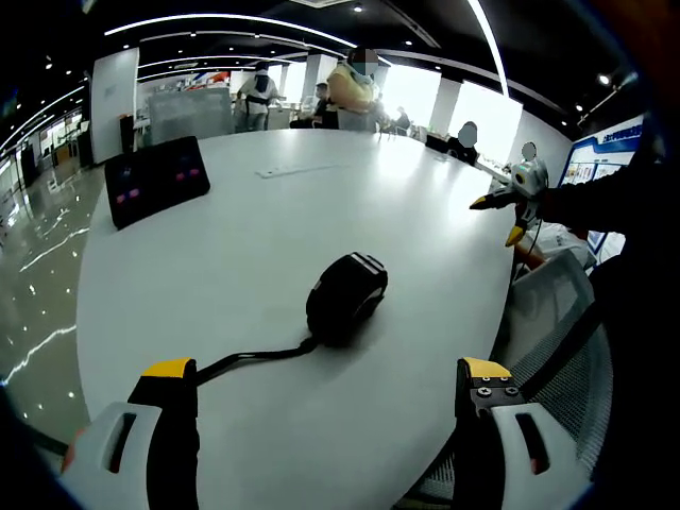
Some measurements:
Q1. Say how far the surface at x=429, y=177 is from the surface at x=389, y=392.
A) 83.8 centimeters B) 176.6 centimeters
A1. A

Q2. Please report the distance between the lens and the surface at x=485, y=131.
A) 1434.5 centimeters B) 350.9 centimeters C) 709.5 centimeters
A2. B

Q3. I'm trying to tell which is farther from the camera, the surface at x=392, y=270 or the surface at x=429, y=177.
A) the surface at x=392, y=270 B) the surface at x=429, y=177
A3. B

Q4. From the camera, how far is the surface at x=389, y=392?
A) 10.4 centimeters B) 19.1 centimeters C) 35.2 centimeters D) 64.9 centimeters
A4. B

